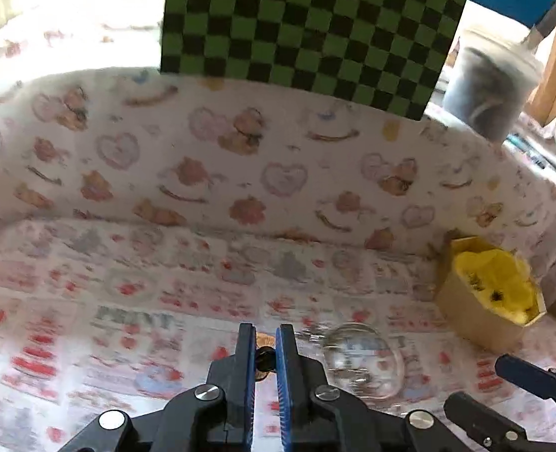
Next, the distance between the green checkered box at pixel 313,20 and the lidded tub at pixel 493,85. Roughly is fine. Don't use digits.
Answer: Nineteen centimetres.
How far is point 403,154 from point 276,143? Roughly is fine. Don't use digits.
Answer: Ten centimetres.
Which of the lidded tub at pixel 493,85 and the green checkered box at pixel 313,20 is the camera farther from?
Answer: The lidded tub.
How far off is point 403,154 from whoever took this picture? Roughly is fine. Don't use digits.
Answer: Twenty-three centimetres.
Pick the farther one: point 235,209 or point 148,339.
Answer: Point 235,209.
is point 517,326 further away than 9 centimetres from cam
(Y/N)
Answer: Y.
